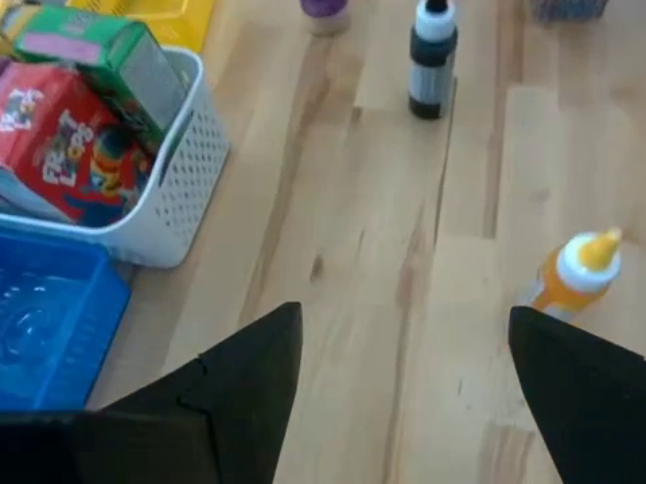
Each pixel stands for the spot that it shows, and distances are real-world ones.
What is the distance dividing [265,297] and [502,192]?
19.8 centimetres

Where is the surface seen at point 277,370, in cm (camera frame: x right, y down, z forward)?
(-0.9, 2.5, 8.6)

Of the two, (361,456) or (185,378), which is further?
(361,456)

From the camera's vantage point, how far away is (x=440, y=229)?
324mm

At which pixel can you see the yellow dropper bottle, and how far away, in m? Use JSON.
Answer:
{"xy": [579, 270], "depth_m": 0.202}

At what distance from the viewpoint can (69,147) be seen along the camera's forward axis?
273 mm

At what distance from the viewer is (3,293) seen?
352 mm

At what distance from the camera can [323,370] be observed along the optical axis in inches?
11.61

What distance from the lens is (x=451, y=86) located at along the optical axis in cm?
37.8

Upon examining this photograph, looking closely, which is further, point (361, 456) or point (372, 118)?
point (372, 118)

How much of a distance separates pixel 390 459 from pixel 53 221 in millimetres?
260

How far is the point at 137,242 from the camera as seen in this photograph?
28.9 cm

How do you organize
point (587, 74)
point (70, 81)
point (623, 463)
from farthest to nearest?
point (587, 74)
point (70, 81)
point (623, 463)

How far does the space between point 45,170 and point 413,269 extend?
23.7 centimetres

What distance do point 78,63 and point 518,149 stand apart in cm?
31.2

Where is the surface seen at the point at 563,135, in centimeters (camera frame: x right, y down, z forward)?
(19.8, -8.8, 34.1)

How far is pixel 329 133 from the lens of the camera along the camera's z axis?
1.237 ft

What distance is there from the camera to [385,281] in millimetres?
314
